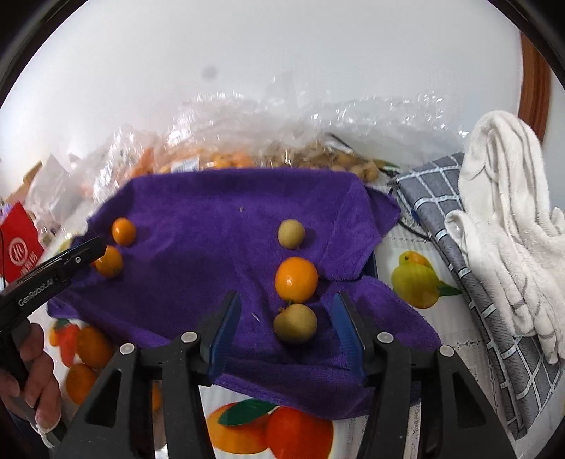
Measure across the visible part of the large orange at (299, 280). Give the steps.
Actual size: about 2.9 cm
Opposite edges: (276, 275), (317, 284)
Size in the image = sqrt((317 - 276)^2 + (284 - 275)^2) = 42 px
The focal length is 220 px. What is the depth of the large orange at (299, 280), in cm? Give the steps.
Depth = focal length * actual size / size in the image = 220 * 2.9 / 42 = 15.2 cm
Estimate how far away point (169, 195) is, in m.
0.260
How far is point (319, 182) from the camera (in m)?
0.229
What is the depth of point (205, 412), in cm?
10.5
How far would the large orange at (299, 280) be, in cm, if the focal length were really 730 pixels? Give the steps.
Depth = focal length * actual size / size in the image = 730 * 2.9 / 42 = 50.4 cm
